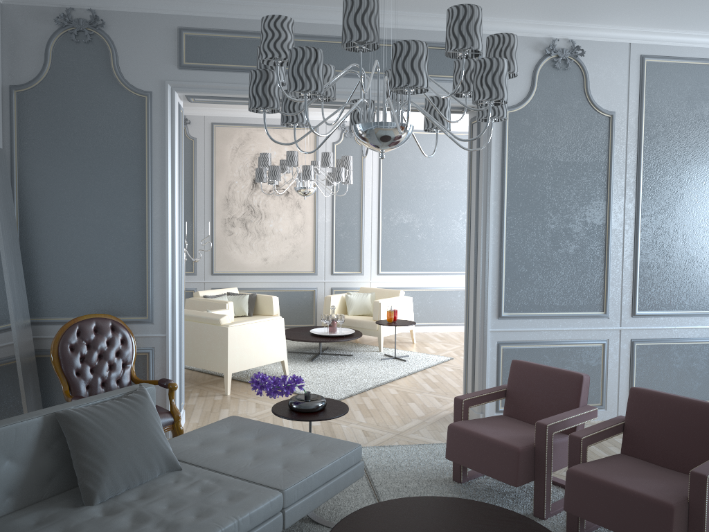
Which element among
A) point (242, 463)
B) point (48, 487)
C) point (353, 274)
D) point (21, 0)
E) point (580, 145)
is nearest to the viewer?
point (48, 487)

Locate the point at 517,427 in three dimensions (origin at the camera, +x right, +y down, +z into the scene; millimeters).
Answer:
(838, 886, 3156)

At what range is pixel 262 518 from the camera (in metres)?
2.21

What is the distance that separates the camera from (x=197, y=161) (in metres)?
7.39

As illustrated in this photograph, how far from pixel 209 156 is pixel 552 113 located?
447cm

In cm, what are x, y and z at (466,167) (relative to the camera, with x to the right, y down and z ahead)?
(144, -112, 790)

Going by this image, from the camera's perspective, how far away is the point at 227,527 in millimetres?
2051

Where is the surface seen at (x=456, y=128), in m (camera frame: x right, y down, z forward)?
(1.31, -1.62, 7.86)

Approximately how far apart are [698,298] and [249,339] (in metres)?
3.46

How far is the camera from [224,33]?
3838mm

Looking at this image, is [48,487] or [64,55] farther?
[64,55]

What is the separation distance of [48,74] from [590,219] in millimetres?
3641

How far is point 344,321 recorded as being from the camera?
6350mm

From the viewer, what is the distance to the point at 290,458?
265cm

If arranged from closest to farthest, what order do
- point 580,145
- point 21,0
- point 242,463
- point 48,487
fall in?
point 48,487 < point 242,463 < point 21,0 < point 580,145

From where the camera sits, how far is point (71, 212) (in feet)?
12.3

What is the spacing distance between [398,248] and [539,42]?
3.96m

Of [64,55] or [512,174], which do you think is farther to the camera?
[512,174]

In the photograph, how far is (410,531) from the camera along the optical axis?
228cm

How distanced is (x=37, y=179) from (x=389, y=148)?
2.51 meters

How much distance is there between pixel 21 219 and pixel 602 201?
3807mm

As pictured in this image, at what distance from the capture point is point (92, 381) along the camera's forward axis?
11.5 feet
